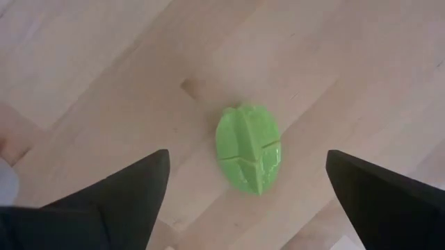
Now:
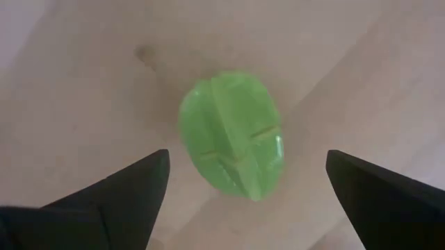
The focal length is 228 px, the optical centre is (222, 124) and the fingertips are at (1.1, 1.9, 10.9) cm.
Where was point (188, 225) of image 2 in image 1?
[201, 217]
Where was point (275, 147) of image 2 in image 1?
[275, 156]
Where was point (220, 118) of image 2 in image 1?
[247, 134]
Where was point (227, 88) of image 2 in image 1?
[248, 114]
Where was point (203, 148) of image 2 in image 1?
[229, 154]
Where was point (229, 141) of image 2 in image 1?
[251, 147]
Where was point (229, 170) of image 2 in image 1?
[245, 170]
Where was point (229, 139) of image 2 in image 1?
[252, 145]
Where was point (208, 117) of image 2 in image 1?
[236, 131]
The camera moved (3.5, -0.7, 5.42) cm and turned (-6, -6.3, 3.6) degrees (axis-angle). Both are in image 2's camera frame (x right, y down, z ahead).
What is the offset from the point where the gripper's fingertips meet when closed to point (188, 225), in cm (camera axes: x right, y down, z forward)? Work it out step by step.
Same point in image 1: (201, 217)
Lens distortion: small
With the camera's turn undone = (201, 217) rotated by (6, 6.3, -3.6) degrees = (231, 190)
Shift in x = 231 - 188 = 43 px
Pixels from centre = 231 - 222 = 9 px
Depth = (focal length * move right - pixels from centre * move ahead) / shift = (228 * 3.5 - 9 * 5.42) / 43 = (798 - 48.78) / 43 = 749.22 / 43 = 17.4 cm
Right of the camera = (x - centre x) * depth / focal length = (188 - 222) * 17.4 / 228 = -2.6 cm
Down from the camera = (y - centre y) * depth / focal length = (225 - 124) * 17.4 / 228 = 7.7 cm
From the fingertips = (right, down, depth) - fingertips = (-2.6, 7.7, 17.4) - (1.1, 1.9, 10.9) = (-3.7, 5.8, 6.5) cm
Between the fingers? no
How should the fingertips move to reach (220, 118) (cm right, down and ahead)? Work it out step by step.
Same point in image 1: (247, 134)
Lens distortion: small
With the camera's turn undone = (247, 134) rotated by (6, 6.3, -3.6) degrees = (273, 108)
Shift in x = 273 - 220 = 53 px
Pixels from centre = 273 - 222 = 51 px
Depth = (focal length * move right - pixels from centre * move ahead) / shift = (228 * 3.5 - 51 * 5.42) / 53 = (798 - 276.42) / 53 = 521.58 / 53 = 9.8 cm
Right of the camera = (x - centre x) * depth / focal length = (220 - 222) * 9.8 / 228 = -0.1 cm
Down from the camera = (y - centre y) * depth / focal length = (118 - 124) * 9.8 / 228 = -0.3 cm
From the fingertips = (right, down, depth) - fingertips = (-0.1, -0.3, 9.8) - (1.1, 1.9, 10.9) = (-1.2, -2.2, -1.1) cm
Between the fingers? no
